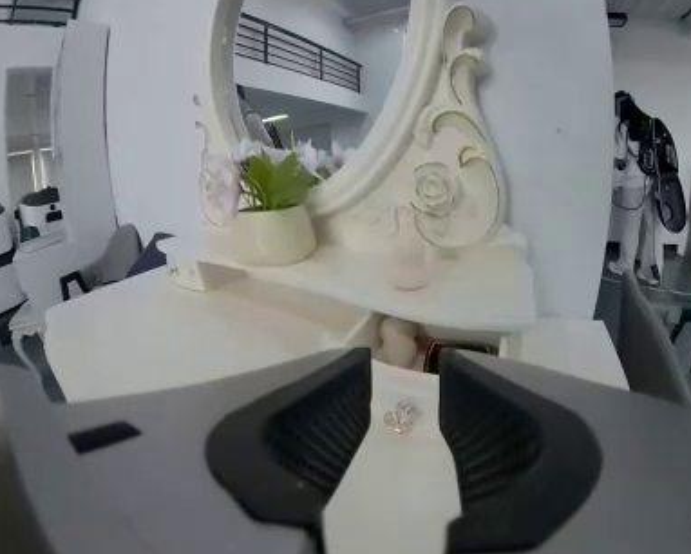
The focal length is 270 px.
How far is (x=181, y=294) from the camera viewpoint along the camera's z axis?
55.2 centimetres

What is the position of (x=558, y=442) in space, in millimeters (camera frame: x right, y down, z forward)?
(45, 40, 47)

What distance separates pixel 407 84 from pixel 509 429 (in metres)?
0.345

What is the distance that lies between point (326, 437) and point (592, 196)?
37.3 cm

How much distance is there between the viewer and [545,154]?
254mm

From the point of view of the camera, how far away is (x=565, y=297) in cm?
30.6

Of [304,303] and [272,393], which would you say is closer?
[272,393]

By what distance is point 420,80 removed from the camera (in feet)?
0.859

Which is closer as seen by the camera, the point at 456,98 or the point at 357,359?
the point at 357,359

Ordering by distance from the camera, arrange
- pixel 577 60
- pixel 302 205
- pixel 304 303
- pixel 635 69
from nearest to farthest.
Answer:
pixel 577 60
pixel 302 205
pixel 304 303
pixel 635 69

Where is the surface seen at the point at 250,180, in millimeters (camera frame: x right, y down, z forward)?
(-133, -127, 357)

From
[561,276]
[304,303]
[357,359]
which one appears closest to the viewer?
[357,359]

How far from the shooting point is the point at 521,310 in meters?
0.213

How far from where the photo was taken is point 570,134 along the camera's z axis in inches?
8.94

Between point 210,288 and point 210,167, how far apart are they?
0.264 meters

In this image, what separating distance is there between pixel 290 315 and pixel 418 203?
264 mm

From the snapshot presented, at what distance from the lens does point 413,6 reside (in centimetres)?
22.5

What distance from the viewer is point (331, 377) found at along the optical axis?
93 mm

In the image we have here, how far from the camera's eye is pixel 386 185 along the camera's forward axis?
1.164 ft

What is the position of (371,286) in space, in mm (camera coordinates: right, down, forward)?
(28, 11, 304)

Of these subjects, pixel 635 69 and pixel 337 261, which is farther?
pixel 635 69

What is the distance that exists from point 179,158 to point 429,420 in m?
0.847

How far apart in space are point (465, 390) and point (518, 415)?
1.00 inches
